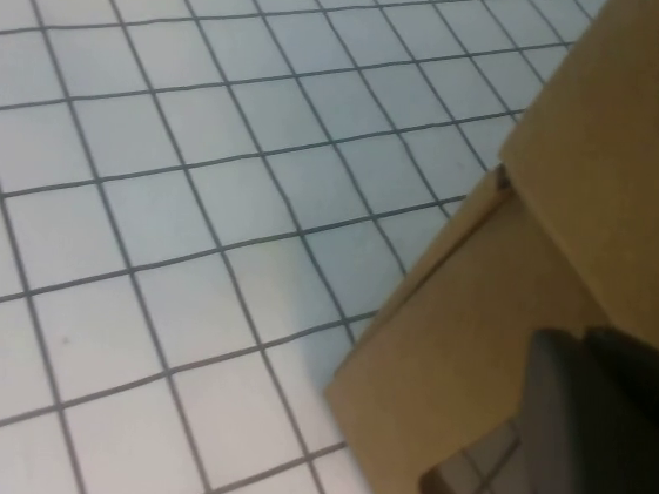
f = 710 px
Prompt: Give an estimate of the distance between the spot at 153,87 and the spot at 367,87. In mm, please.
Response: 123 mm.

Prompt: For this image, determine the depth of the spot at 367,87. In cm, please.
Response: 41.3 cm.

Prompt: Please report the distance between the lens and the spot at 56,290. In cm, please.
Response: 28.6 cm.

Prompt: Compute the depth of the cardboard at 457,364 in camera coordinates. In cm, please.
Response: 21.1 cm.

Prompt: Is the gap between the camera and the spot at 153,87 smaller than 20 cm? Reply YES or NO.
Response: NO.

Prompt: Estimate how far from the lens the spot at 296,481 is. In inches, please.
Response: 10.5 in.

